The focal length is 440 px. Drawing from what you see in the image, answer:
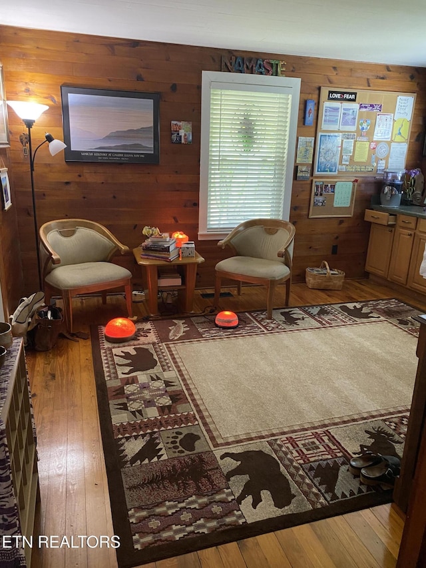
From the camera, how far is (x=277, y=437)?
2.34 meters

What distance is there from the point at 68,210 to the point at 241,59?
220 centimetres

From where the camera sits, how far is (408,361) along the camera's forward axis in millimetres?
3236

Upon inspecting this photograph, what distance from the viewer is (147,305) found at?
167 inches

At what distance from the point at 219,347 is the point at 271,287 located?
814mm

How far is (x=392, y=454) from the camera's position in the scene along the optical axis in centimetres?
223

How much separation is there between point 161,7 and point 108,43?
1090 millimetres

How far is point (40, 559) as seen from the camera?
5.30 ft

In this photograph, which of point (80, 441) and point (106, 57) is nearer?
point (80, 441)

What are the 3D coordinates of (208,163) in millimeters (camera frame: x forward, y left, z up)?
(4422, 44, 1224)

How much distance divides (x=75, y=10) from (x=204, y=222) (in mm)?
2138

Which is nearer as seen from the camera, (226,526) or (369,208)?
(226,526)

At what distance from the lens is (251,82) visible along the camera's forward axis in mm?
4285

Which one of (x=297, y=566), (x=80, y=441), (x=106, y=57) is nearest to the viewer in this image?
(x=297, y=566)

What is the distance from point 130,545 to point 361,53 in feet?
14.7

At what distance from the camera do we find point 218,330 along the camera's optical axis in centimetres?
370

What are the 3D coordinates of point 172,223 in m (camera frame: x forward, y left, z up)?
(4.46, 0.42, 0.62)

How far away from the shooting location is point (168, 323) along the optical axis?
384 cm

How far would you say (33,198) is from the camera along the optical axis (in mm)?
3781

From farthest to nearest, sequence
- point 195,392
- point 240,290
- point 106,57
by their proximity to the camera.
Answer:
point 240,290, point 106,57, point 195,392

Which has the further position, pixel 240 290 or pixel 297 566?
pixel 240 290

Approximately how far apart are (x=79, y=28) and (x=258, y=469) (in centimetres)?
361

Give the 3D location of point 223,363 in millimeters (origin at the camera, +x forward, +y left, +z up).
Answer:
(3125, -79, -574)
